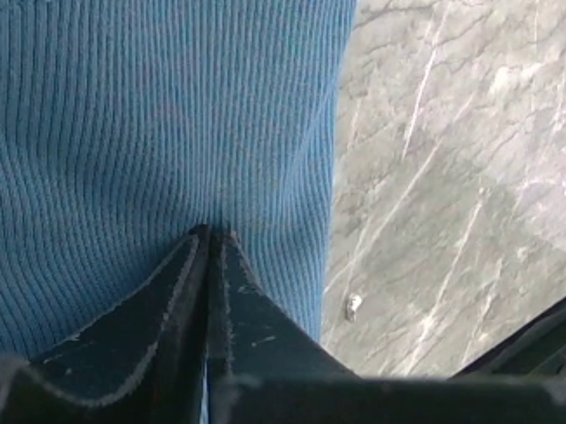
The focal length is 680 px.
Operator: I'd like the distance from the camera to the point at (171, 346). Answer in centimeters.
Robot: ~9.6 centimeters.
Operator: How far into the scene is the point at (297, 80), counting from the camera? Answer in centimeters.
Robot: ~13.9 centimeters.
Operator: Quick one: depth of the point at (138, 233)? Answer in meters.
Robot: ~0.135 meters.
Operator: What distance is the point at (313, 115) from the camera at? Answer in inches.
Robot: ~5.8 inches.
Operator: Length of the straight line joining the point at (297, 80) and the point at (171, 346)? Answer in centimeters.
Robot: ~6.5 centimeters.
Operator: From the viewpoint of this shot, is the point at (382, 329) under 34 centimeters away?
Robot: Yes.
